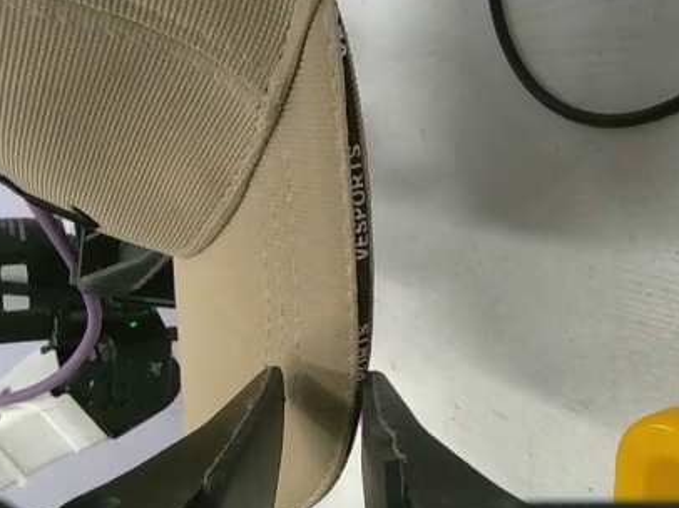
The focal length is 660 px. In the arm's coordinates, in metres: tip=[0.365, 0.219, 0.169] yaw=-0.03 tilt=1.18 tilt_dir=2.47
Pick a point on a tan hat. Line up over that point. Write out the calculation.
Tan hat: at (137, 59)
Where the gripper would land: (320, 385)
Error right in the image ≈ -0.020 m
Error up in the image ≈ 0.069 m
Image right, in the arm's axes = (cos(yaw), sin(yaw)) = (cos(-0.03), sin(-0.03)) = (1.000, -0.030)
Image up, in the arm's axes = (-sin(yaw), cos(yaw)) = (0.030, 1.000)
Move = error right × image right + error up × image up = -0.020 × (1.000, -0.030) + 0.069 × (0.030, 1.000) = (-0.018, 0.070) m
New position = tip + move = (0.365, 0.219) + (-0.018, 0.070) = (0.347, 0.289) m
Distance to move = √((-0.018)² + 0.070²) = 0.072 m
Lined up already (within 0.02 m)? 0.072 ≥ 0.02, so no
